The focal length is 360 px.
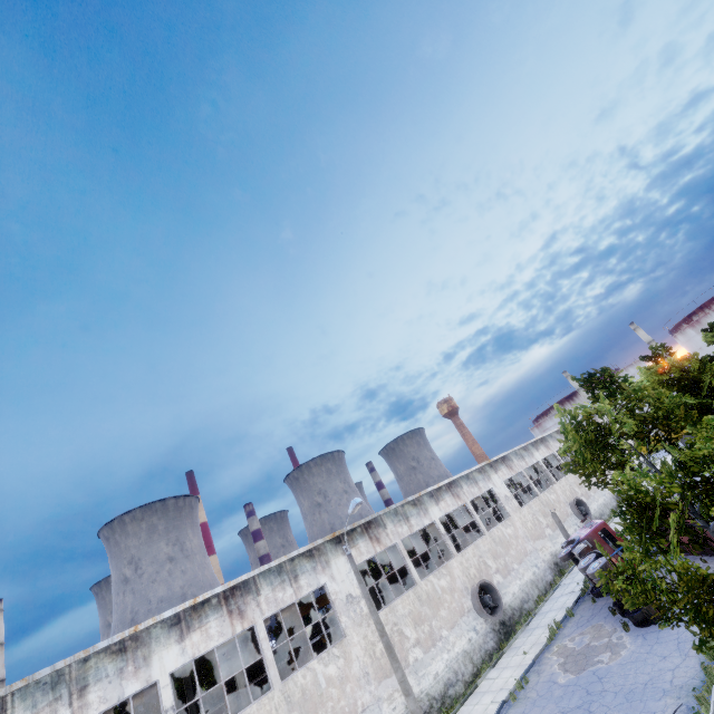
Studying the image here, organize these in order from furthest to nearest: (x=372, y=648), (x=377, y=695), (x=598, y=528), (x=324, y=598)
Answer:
(x=324, y=598) > (x=598, y=528) > (x=372, y=648) > (x=377, y=695)

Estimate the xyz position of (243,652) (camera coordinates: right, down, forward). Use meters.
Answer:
(-9.60, 25.03, 30.28)

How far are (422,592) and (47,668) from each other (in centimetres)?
1794

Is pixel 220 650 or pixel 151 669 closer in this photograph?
pixel 151 669

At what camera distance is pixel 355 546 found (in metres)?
21.7

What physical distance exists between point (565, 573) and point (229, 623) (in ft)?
84.5

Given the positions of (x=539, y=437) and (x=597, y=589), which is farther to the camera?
(x=539, y=437)

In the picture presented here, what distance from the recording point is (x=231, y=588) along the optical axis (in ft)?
56.6

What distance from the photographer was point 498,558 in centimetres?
2658

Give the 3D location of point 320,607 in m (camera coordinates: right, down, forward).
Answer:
(-2.65, 18.30, 26.08)

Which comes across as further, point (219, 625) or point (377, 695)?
point (377, 695)

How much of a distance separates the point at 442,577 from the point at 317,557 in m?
8.92

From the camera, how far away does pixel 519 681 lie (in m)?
16.9

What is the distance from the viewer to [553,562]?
95.6 ft

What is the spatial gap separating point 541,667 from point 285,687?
1250 cm

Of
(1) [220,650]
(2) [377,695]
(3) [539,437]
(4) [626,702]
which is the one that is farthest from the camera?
(1) [220,650]

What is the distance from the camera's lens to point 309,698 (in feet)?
52.7

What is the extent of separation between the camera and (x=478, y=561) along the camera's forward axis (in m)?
25.5

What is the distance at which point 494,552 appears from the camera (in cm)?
2677

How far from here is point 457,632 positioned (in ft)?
70.3

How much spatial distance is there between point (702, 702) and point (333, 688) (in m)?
14.0

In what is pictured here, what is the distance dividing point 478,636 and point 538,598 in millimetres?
6836

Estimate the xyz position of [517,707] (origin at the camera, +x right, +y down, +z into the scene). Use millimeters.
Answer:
(7052, 15456, 15727)
